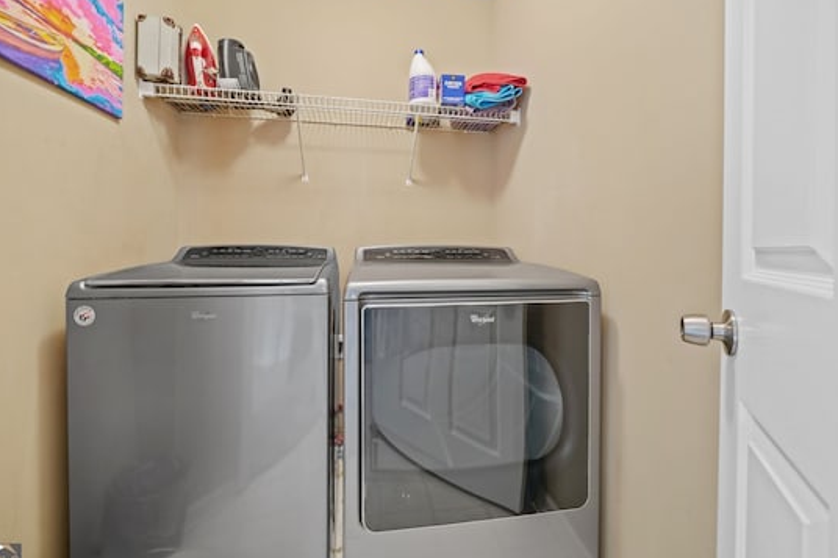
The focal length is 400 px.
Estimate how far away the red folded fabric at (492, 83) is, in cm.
177.3
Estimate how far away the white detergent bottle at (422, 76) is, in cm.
188.1
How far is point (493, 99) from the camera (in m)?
1.767
